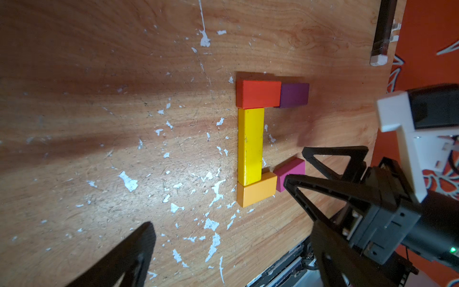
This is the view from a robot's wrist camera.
**Question:** Determine the 3D coordinates of the yellow bar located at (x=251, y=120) in the camera frame, defined as x right, y down, z forward, and express them in centimeters.
**Answer:** (2.3, -2.1, 18.7)

